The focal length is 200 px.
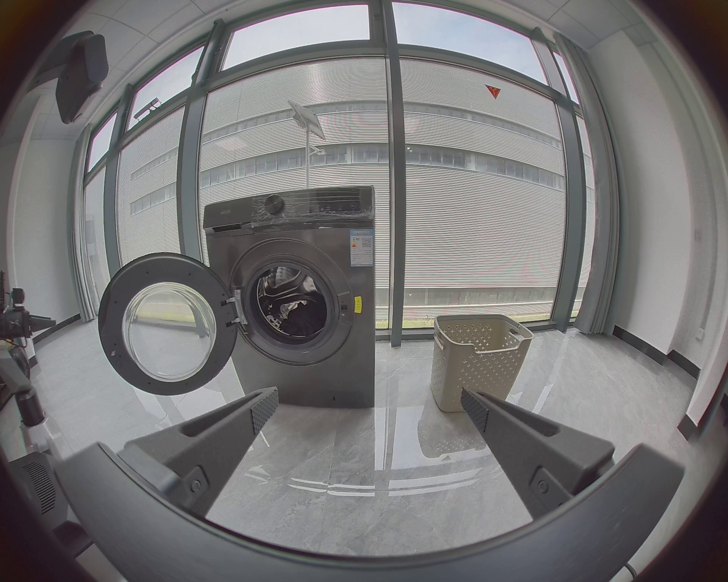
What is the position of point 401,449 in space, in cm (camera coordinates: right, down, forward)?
(12.8, 54.9, 55.8)

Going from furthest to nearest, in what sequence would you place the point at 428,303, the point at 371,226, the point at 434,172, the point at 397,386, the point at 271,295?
the point at 428,303, the point at 434,172, the point at 397,386, the point at 271,295, the point at 371,226

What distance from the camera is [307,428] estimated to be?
64.4 cm

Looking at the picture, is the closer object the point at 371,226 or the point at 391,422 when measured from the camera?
the point at 371,226

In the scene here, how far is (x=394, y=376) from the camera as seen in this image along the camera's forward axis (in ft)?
3.128

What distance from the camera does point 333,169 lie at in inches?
42.66

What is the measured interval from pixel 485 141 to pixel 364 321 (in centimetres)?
136.4

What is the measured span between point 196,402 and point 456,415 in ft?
3.835

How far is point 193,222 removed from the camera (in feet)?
3.661

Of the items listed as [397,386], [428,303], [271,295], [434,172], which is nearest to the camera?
[271,295]

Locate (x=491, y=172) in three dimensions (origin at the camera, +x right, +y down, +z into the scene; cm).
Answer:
(82.0, -76.3, 102.1)

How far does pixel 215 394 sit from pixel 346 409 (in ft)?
2.128

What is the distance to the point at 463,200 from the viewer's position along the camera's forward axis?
108.3 centimetres

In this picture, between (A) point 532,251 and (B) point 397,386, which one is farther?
(A) point 532,251

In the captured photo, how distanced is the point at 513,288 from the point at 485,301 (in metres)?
0.256

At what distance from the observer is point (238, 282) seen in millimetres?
603

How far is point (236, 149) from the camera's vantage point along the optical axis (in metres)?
1.035

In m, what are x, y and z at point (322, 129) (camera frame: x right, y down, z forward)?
(-0.264, -1.020, 1.011)

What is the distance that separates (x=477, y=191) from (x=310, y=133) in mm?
1119

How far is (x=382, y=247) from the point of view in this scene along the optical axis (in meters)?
1.200

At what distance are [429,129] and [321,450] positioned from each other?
1.670m

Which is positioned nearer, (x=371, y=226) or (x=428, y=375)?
(x=371, y=226)

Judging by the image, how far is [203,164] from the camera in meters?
1.052
